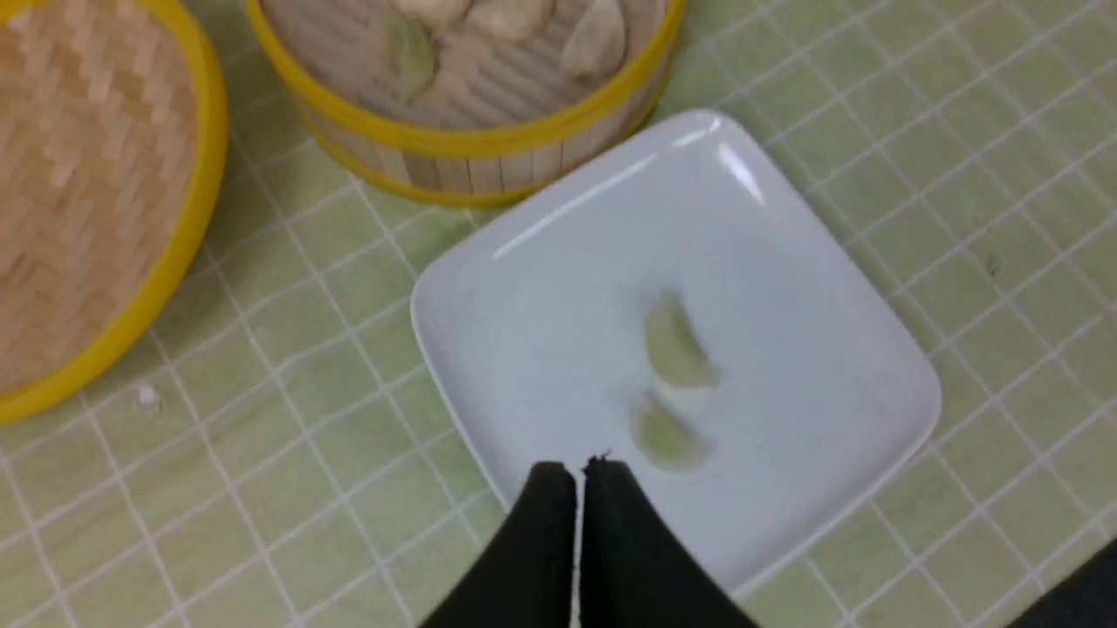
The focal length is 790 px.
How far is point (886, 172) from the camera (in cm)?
49.9
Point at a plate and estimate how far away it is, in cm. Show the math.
Location: (681, 216)
Opposite edges: (532, 197), (805, 544)
Size in pixels = √((805 - 532)² + (544 - 197)²) = 442 px
Real size ≈ 24.5 cm
Depth = focal length × real size / size in pixels = 790 × 24.5 / 442 = 43.8 cm
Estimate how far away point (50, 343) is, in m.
0.413
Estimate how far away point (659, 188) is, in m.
0.486
